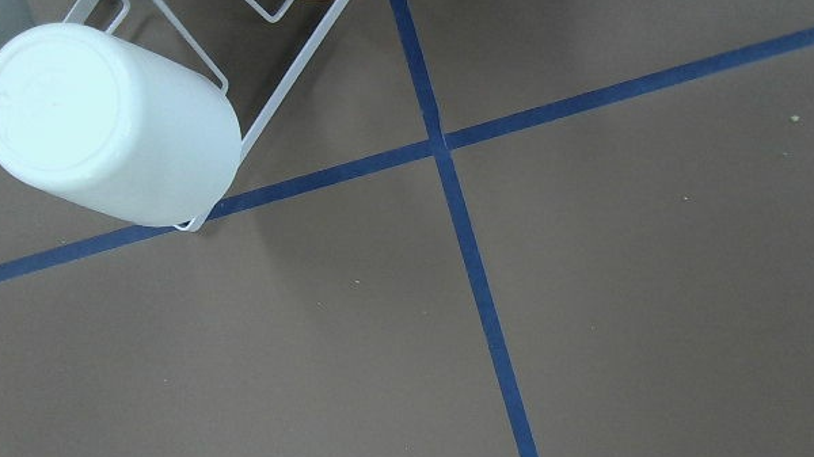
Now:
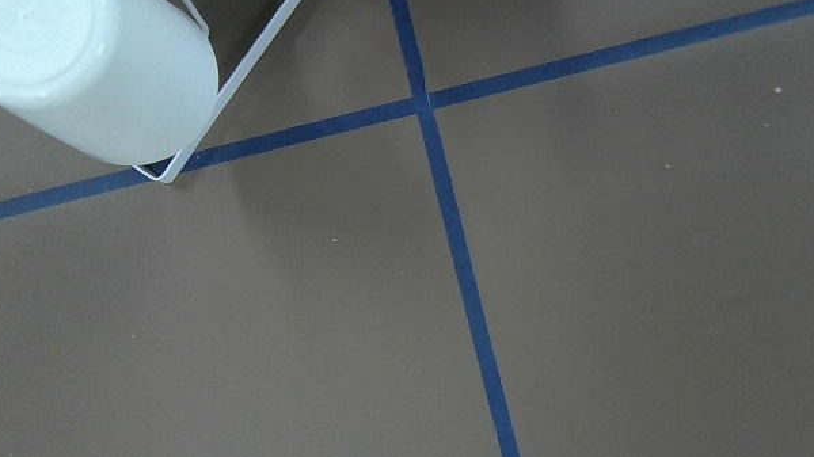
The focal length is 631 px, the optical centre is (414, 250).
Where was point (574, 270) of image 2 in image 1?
[595, 305]
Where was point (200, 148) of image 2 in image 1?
[224, 197]
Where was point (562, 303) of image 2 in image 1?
[584, 337]
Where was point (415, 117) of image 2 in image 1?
[433, 158]
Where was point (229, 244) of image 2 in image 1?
[255, 289]
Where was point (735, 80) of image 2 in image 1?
[751, 110]
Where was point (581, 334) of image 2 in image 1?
[604, 368]
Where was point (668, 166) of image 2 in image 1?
[686, 198]
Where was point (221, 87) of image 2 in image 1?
[243, 137]
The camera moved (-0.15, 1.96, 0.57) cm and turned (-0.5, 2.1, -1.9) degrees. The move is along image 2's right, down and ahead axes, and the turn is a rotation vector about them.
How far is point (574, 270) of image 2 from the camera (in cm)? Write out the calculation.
Match in image 1: (595, 305)
Lens distortion: small
Without the rotation = (595, 305) rotated by (0.5, -2.1, 1.9) degrees = (568, 304)
Shift in y = 304 − 270 = 34 px
Pixels from centre = 304 − 250 = 54 px
Depth = (focal length × move down − pixels from centre × move ahead) ÷ shift = (631 × 1.96 − 54 × 0.57) ÷ 34 = (1236.76 − 30.78) ÷ 34 = 1205.98 ÷ 34 = 35.5 cm
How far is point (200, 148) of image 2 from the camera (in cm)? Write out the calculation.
Match in image 1: (224, 197)
Lens distortion: small
Without the rotation = (224, 197) rotated by (0.5, -2.1, 1.9) degrees = (200, 184)
Shift in y = 184 − 148 = 36 px
Pixels from centre = 184 − 250 = -66 px
Depth = (focal length × move down − pixels from centre × move ahead) ÷ shift = (631 × 1.96 − (-66) × 0.57) ÷ 36 = (1236.76 − (-37.62)) ÷ 36 = 1274.38 ÷ 36 = 35.4 cm
